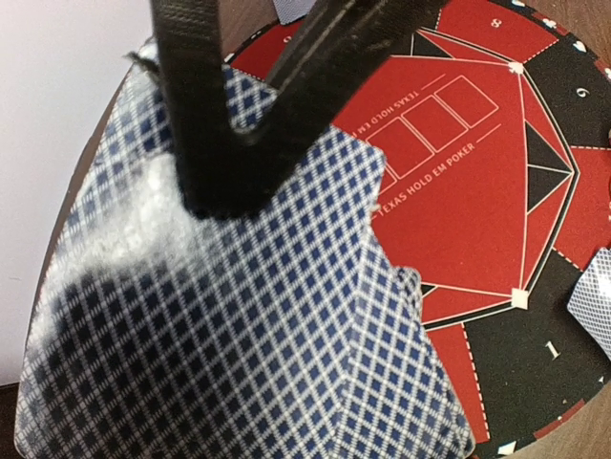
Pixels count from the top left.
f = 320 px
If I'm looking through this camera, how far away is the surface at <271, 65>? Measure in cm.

About 30.5 cm

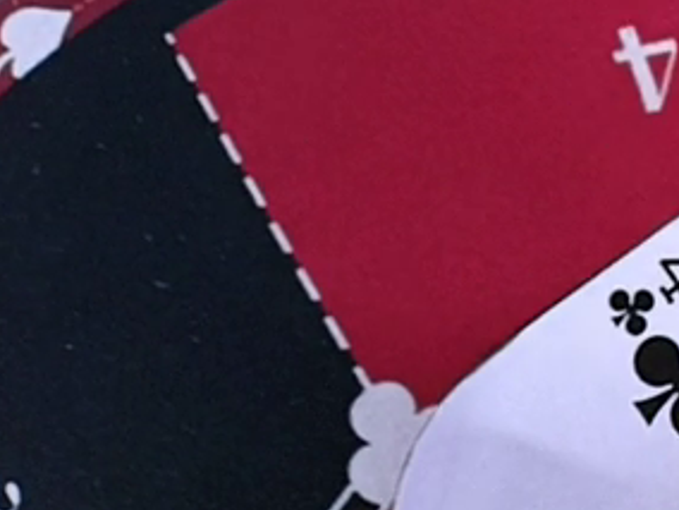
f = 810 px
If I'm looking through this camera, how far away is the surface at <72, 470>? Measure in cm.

About 11.1 cm

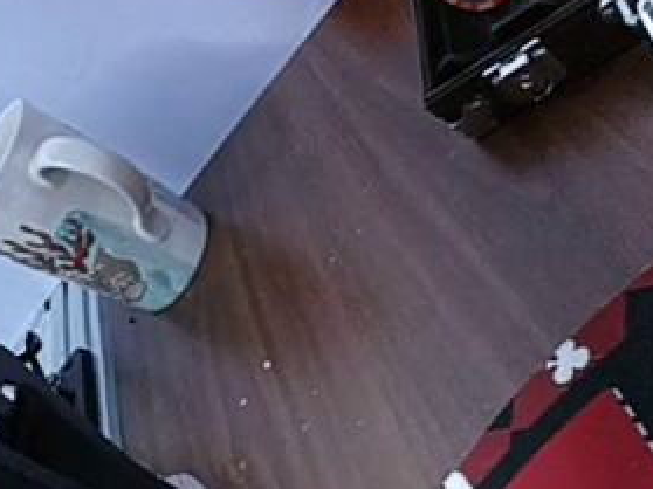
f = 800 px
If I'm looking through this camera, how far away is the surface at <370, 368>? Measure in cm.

About 33.0 cm

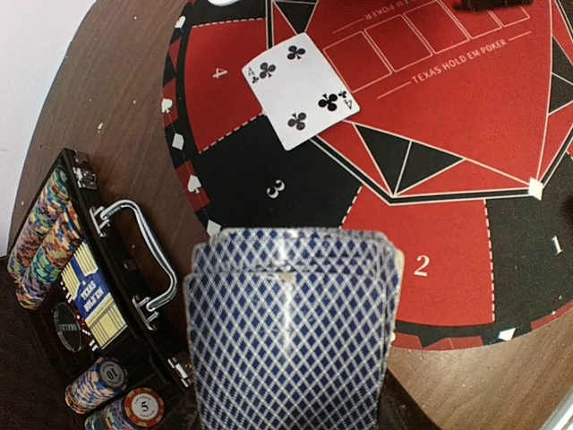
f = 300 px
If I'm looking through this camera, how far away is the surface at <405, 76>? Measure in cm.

About 19.2 cm

